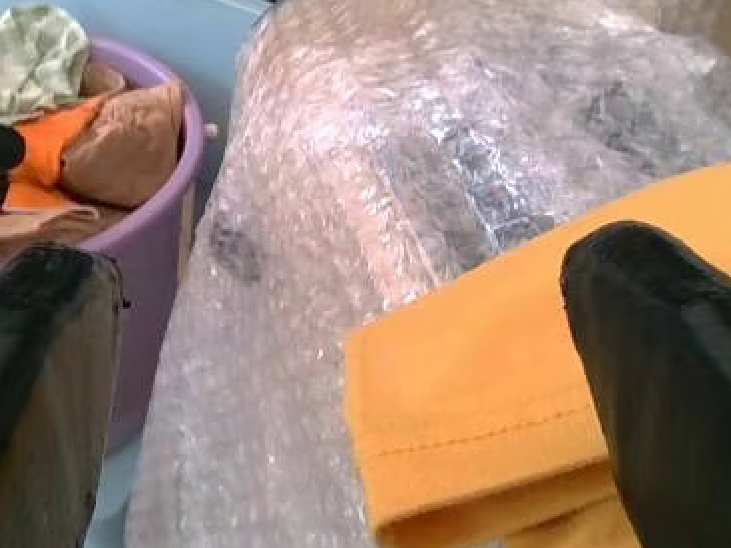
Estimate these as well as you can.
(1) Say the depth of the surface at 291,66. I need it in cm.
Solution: 25.2 cm or so.
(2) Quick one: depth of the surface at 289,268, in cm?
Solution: It's 23.6 cm away.
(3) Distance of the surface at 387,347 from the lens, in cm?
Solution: 14.9 cm from the camera.
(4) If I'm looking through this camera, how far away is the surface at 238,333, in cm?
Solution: Somewhere near 27.4 cm.
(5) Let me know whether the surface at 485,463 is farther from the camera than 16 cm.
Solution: No.
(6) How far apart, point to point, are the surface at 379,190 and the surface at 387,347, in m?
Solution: Roughly 0.058 m in a straight line.
